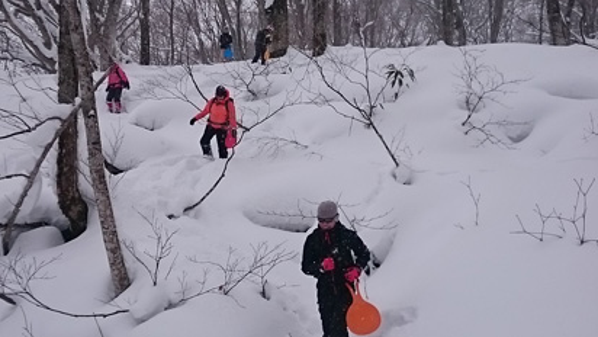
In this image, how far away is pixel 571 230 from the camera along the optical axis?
13.3 feet

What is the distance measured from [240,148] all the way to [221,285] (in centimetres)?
332

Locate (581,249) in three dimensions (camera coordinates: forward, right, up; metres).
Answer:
(3.79, 2.24, -0.64)

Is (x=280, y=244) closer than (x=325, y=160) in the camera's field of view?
Yes

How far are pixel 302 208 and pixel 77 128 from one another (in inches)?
113

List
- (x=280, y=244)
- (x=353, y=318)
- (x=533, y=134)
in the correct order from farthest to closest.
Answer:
1. (x=533, y=134)
2. (x=280, y=244)
3. (x=353, y=318)

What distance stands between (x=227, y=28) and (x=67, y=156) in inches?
678

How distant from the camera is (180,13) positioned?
80.9 feet

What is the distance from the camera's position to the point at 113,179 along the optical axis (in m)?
6.20

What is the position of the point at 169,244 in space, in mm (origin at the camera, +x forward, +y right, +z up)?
(5065, -1490, -871)

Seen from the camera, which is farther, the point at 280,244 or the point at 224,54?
the point at 224,54

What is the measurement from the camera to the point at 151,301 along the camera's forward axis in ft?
13.9

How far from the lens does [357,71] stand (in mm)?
8878

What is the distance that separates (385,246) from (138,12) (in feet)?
48.1

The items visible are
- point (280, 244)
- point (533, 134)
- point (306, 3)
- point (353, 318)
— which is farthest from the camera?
point (306, 3)

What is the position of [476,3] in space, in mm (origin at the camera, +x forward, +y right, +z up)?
(29524, 11169, 10432)

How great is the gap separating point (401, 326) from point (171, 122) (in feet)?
21.3

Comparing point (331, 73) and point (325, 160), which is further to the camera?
point (331, 73)

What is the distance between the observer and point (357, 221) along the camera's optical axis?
5377 mm

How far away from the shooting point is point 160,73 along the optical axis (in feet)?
39.3

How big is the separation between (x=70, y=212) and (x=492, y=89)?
6.27m

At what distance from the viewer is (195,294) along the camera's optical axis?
438cm

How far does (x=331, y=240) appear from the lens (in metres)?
4.05
